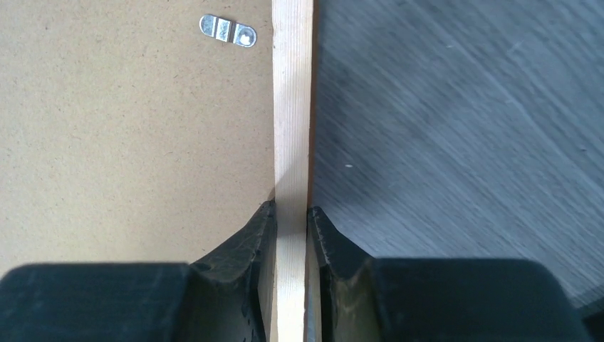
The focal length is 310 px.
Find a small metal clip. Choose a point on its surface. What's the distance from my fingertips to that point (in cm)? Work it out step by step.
Where the fingertips would meet: pixel (292, 212), depth ≈ 14.9 cm
Small metal clip: pixel (214, 26), depth ≈ 12.1 cm
Forward = object depth - fingertip depth = 12.1 - 14.9 = -2.8 cm
Right of the fingertips ≈ -3.0 cm
Down from the fingertips ≈ -7.6 cm
Straight-line distance = √(forward² + right² + down²) = √((-2.8)² + (-3.0)² + (-7.6)²) = 8.6 cm
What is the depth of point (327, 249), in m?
0.09
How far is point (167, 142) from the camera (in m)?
0.14
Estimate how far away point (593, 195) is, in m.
0.14
